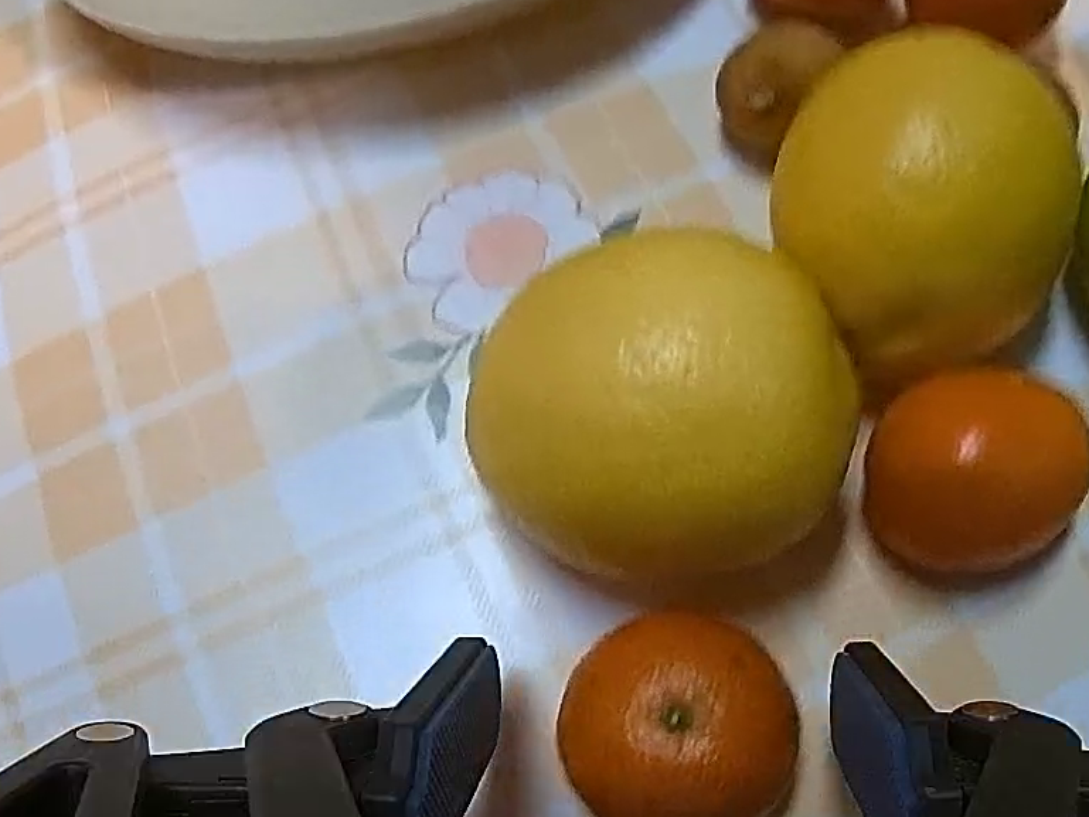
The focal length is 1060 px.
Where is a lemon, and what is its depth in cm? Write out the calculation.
Position in the image: (662, 397)
Endpoints: (480, 477), (840, 342)
Apparent span = sqrt((840 - 480)^2 + (477 - 342)^2) = 384 px
Actual span ≈ 6.0 cm
Distance = focal length * actual span / apparent span = 1060 * 6.0 / 384 = 16.6 cm
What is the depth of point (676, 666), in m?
0.15
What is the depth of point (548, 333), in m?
0.16
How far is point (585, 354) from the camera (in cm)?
15.6
